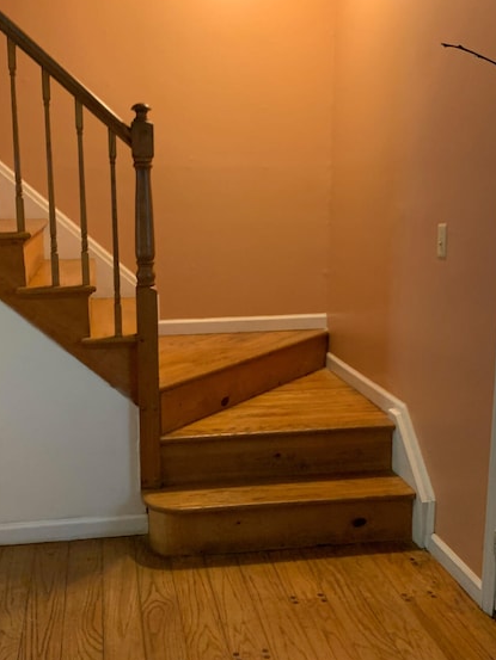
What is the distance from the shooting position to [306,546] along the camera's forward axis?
9.55 ft

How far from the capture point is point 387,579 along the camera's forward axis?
2.68 m

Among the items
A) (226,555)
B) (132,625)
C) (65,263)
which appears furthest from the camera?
(65,263)

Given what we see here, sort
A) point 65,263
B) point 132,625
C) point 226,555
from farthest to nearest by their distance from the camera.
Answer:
point 65,263 > point 226,555 > point 132,625

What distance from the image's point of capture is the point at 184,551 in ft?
9.26

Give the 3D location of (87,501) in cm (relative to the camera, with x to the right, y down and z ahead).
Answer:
(-65, 69, 295)

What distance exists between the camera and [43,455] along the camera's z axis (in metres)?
2.89

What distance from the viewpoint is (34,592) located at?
8.36ft

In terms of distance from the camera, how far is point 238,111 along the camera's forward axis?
12.7 ft

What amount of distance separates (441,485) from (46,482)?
152cm

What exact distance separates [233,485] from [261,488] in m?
0.11

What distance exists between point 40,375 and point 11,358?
125mm

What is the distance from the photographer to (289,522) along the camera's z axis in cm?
289

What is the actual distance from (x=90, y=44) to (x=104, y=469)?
210 centimetres

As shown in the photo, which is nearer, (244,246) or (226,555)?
(226,555)

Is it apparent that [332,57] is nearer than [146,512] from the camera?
No

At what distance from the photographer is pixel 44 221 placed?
12.0 ft

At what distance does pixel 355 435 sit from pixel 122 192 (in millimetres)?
1723

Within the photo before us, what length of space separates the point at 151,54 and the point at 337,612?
2747 mm

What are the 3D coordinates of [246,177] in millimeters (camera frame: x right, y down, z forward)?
(-9, -801, 3935)

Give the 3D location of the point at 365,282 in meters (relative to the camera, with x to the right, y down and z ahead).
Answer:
(0.55, -0.22, 3.54)

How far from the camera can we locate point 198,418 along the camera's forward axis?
125 inches

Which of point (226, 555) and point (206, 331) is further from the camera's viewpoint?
point (206, 331)
